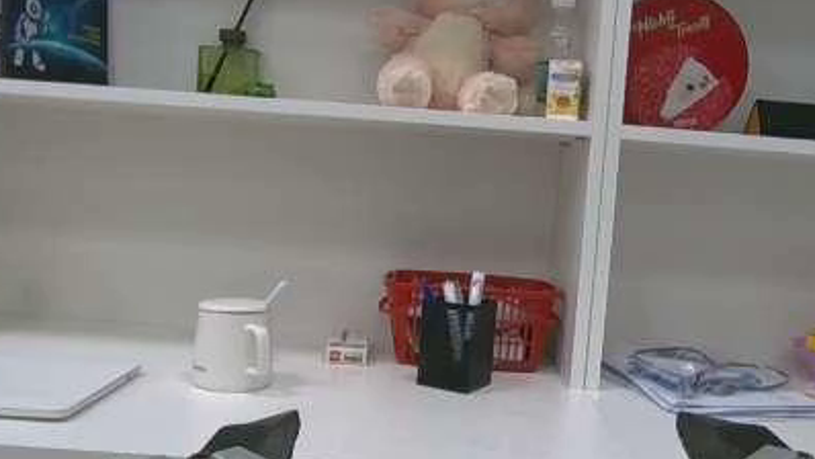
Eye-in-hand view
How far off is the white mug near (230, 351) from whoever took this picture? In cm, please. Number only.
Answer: 90.5
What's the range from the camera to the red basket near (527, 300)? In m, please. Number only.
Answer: 1.098
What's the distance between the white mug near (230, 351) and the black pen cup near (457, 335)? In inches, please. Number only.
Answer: 10.6
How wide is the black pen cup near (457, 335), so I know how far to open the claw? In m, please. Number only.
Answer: 0.091
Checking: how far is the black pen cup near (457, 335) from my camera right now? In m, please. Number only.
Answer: 0.984
